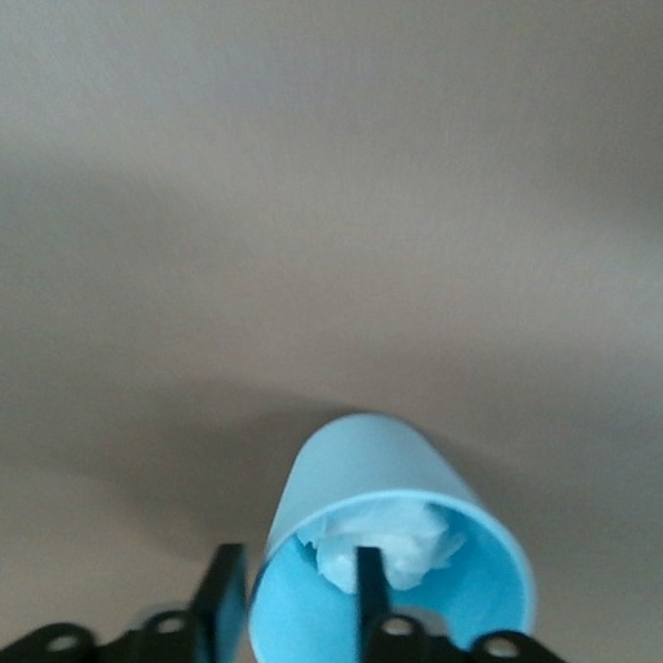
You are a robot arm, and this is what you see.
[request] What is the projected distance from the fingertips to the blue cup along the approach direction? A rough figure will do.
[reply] 2 centimetres
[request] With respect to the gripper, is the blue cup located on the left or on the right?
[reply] Right
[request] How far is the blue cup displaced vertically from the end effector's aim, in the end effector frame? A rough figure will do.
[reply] Up 4 centimetres
